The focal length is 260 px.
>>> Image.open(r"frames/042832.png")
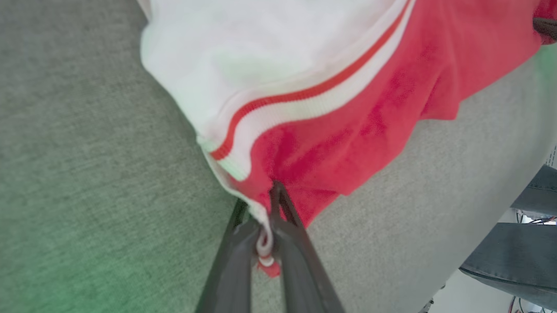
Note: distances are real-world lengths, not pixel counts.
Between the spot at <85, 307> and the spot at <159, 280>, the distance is 26 millimeters.
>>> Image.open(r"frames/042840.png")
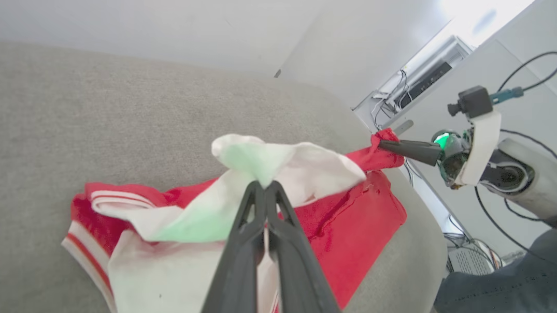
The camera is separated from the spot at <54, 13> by 354 millimeters.
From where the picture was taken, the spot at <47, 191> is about 175 millimeters away.
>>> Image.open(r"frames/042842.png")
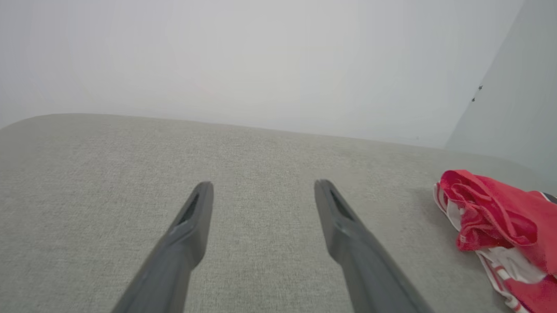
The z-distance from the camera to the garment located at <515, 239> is 236 millimeters.
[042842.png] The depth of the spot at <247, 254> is 232 millimeters.
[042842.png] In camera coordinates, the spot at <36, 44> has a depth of 500 millimeters.
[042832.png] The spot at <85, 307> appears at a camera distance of 87 millimeters.
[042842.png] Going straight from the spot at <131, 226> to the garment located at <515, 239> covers 355 millimeters.
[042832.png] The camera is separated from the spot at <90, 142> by 83 millimeters.
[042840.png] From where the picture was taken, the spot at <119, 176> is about 212 millimeters away.
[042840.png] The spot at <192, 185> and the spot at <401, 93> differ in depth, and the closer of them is the spot at <192, 185>.
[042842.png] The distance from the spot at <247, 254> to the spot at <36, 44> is 655 millimeters.
